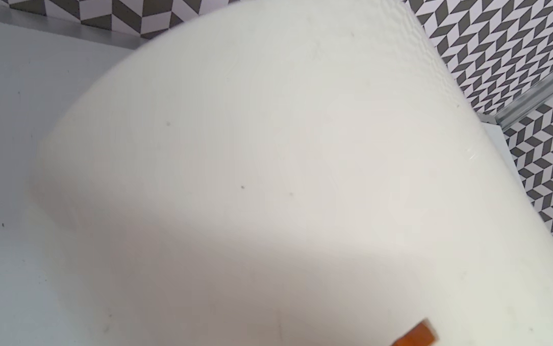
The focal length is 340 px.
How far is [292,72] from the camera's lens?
0.369 ft

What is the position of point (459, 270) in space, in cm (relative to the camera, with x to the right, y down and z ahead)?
(5.9, 2.9, 9.9)

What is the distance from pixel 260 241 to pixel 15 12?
37.5cm

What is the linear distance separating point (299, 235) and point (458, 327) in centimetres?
5.4

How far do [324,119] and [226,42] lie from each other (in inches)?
1.41

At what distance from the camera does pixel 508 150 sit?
27.46 inches

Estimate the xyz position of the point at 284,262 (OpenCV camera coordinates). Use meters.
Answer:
(0.003, 0.024, 0.093)

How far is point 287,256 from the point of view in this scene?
0.308ft

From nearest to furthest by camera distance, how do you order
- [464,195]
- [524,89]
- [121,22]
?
1. [464,195]
2. [121,22]
3. [524,89]

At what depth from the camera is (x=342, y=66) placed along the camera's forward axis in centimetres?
11.7

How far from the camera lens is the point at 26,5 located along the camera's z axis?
1.202 feet

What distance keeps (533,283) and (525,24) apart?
1.765 feet

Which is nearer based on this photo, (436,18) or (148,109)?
(148,109)

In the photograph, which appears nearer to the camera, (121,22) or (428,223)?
(428,223)

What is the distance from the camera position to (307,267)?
3.65 inches

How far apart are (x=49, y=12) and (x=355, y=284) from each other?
0.394 metres

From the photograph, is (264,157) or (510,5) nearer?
(264,157)

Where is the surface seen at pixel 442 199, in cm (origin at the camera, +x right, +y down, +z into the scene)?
(5.7, 0.8, 11.1)

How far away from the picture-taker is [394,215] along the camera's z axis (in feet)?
0.333

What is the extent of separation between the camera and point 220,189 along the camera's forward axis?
101 millimetres

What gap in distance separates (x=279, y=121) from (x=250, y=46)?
0.023 m

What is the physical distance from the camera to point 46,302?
10.28 inches

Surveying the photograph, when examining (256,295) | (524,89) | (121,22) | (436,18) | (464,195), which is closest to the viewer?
(256,295)
